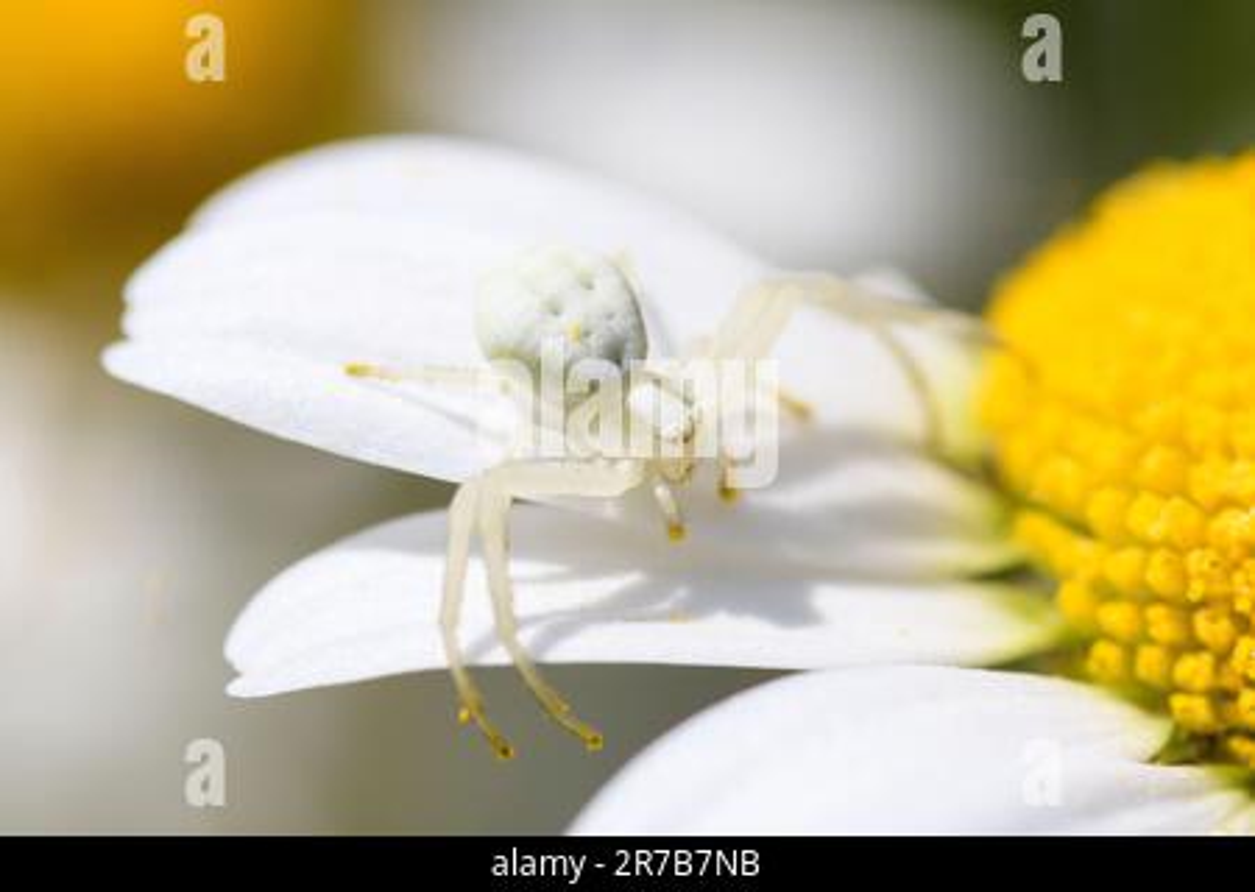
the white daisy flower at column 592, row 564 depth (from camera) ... 7.1 cm
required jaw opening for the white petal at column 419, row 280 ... 0.7 cm
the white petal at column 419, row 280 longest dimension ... 1.8 cm
